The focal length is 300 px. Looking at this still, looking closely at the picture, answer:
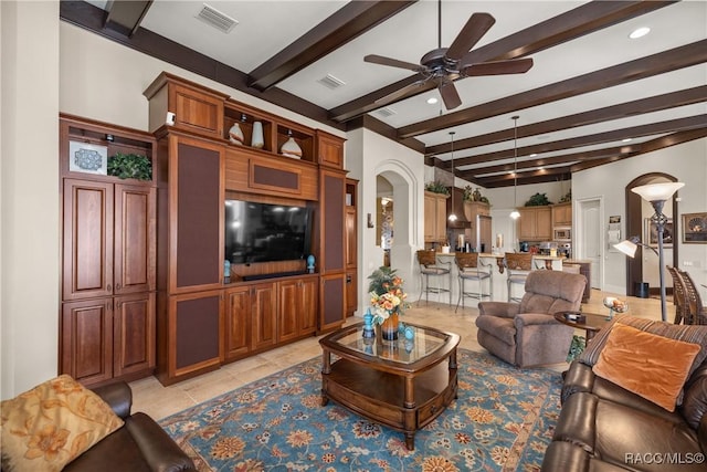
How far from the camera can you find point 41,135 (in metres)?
2.28

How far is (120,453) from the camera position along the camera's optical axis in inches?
53.4

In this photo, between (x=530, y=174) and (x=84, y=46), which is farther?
(x=530, y=174)

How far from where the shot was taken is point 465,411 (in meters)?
2.51

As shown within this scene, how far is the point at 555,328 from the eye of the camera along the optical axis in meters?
3.30

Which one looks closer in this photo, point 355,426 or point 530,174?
point 355,426

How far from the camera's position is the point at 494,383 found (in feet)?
9.86

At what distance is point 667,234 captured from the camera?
265 inches

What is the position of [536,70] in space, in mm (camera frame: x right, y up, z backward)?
(2387, 2164, -3953)

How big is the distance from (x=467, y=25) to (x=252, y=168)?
104 inches

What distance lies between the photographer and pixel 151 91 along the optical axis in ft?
10.5

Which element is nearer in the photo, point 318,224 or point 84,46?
point 84,46

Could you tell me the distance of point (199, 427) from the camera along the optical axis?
7.57ft

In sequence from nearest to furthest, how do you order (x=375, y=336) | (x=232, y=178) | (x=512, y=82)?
(x=375, y=336), (x=232, y=178), (x=512, y=82)

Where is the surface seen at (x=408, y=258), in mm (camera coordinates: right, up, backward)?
(1221, -493, -6758)

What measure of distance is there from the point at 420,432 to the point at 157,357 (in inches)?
105

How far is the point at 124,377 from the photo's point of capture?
2955mm

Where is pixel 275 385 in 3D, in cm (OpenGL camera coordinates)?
(-76, -146, -296)

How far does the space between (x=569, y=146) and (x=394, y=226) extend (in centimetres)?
419

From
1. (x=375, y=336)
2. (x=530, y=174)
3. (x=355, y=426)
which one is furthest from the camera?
(x=530, y=174)

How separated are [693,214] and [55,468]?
9330 millimetres

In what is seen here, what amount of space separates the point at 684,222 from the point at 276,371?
820 cm

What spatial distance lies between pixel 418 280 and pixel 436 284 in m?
0.43
